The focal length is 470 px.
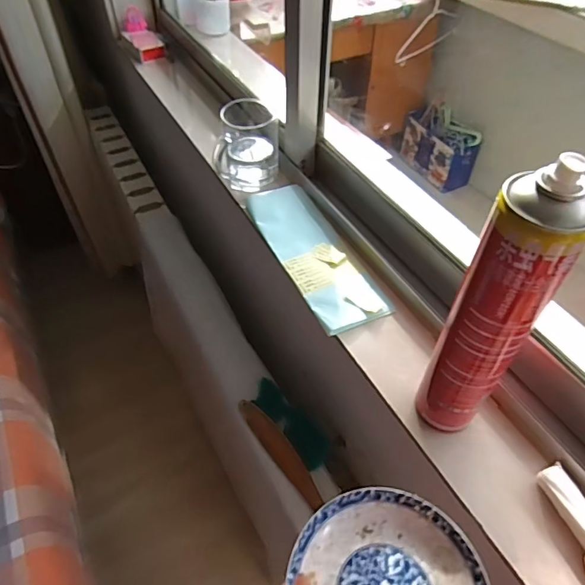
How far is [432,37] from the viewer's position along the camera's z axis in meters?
1.96

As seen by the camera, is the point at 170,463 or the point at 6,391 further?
the point at 170,463

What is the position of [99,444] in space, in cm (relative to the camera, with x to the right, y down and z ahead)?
(-58.3, 45.9, 142.1)

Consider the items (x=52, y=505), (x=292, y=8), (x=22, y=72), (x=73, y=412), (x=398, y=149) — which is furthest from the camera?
(x=398, y=149)

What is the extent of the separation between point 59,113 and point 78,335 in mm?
835

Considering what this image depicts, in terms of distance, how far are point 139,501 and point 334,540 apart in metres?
1.01

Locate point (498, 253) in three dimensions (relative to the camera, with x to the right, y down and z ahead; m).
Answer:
(0.144, -0.027, 0.328)

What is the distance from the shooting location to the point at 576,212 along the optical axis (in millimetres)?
301

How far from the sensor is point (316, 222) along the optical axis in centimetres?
74.7

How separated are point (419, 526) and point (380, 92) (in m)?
2.01

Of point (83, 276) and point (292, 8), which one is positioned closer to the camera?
point (292, 8)

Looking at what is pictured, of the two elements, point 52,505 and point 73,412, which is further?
point 73,412

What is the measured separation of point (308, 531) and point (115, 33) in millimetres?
1193

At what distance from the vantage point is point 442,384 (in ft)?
1.55

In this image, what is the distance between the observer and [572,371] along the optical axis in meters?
0.48

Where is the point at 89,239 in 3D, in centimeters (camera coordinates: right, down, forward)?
(-71.5, -18.5, 165.1)

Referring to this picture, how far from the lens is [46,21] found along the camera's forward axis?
1.15 metres

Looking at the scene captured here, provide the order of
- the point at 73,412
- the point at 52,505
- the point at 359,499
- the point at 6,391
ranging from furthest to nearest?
the point at 73,412 → the point at 6,391 → the point at 52,505 → the point at 359,499

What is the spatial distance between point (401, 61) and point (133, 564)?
1895 mm

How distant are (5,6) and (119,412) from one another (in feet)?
3.76

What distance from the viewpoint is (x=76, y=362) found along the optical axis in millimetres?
1758

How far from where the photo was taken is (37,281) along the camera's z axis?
1790 millimetres

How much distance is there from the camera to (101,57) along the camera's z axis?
1.56m
